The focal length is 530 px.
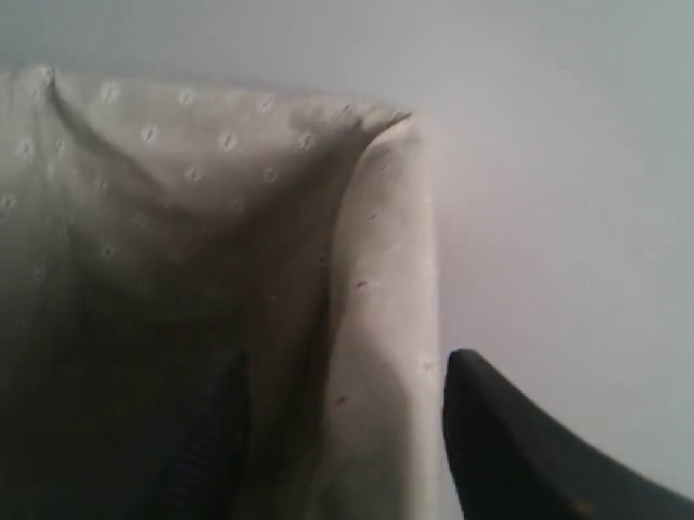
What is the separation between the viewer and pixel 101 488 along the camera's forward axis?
67mm

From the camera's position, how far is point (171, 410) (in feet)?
0.295

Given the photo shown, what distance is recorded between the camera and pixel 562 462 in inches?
2.96

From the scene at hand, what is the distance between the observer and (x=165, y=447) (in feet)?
0.253

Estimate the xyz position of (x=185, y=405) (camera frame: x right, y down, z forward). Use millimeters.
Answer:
(-27, 28, 91)

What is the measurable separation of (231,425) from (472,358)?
1.95 inches

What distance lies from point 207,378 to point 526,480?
0.188 feet

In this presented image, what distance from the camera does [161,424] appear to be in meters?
0.085

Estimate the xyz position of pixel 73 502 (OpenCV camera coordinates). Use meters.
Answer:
(-0.032, 0.031, 0.063)

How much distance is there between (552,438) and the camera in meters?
0.083

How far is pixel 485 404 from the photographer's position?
0.093 meters

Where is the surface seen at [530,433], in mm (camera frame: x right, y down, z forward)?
(28, 30, 83)

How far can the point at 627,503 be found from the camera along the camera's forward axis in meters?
0.064

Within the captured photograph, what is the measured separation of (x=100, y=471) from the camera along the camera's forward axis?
7.2 centimetres

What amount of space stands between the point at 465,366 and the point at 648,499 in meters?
0.046
